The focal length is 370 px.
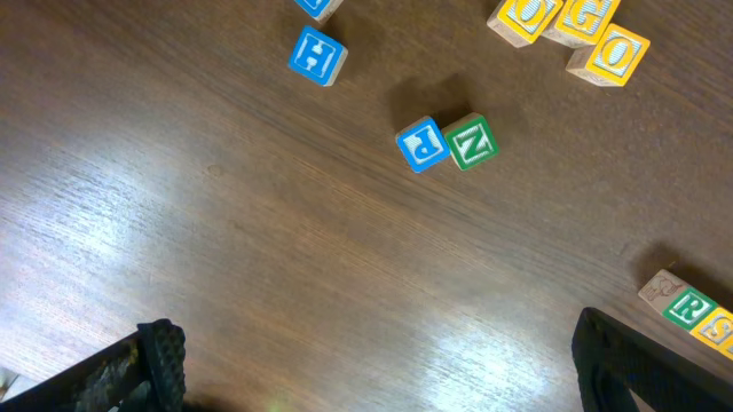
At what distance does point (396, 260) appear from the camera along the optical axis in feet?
1.09

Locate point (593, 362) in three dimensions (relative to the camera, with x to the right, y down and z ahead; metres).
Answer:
(0.051, 0.035, 0.083)

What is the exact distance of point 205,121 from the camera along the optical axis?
12.01 inches

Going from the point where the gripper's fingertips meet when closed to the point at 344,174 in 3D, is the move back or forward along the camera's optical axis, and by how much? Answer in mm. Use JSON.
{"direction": "forward", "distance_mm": 215}

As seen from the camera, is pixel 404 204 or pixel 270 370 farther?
pixel 270 370

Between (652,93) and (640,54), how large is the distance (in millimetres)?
51

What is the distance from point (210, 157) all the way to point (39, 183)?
6.57 inches

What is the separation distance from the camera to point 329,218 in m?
0.32

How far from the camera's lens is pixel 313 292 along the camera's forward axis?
348 millimetres

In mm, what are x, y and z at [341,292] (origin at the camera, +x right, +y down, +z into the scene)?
(-23, 79, 346)

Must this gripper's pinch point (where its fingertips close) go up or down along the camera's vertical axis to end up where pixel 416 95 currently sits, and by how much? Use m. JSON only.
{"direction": "up", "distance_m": 0.120}

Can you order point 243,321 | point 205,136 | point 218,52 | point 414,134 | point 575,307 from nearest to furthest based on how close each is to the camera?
point 414,134 < point 218,52 < point 205,136 < point 575,307 < point 243,321

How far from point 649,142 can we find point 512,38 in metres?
0.14

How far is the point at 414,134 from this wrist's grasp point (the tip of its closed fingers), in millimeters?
194

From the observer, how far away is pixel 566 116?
0.28 meters

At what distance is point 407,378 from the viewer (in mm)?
371

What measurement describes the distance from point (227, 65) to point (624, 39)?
28.1cm

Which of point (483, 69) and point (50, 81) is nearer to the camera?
point (483, 69)

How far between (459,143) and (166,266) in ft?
0.95

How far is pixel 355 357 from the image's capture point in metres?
0.37

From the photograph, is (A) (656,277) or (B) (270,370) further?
(B) (270,370)

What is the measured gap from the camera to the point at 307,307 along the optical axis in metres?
0.35

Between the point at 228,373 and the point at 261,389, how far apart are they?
0.127 ft

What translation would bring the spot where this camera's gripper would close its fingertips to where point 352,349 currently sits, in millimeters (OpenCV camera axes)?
(-14, 107, 270)

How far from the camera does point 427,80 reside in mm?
283

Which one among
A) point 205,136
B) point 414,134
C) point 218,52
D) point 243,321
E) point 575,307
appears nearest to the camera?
point 414,134

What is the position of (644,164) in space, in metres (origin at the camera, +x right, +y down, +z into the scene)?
(0.218, -0.034, 0.290)
